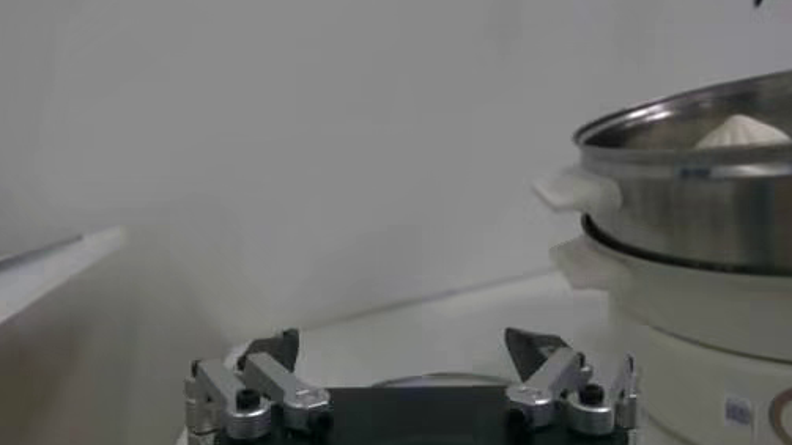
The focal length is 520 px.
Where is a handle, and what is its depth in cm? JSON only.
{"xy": [583, 191], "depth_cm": 35.8}
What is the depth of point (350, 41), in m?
0.653
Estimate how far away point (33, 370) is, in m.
0.778
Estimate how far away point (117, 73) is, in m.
0.670
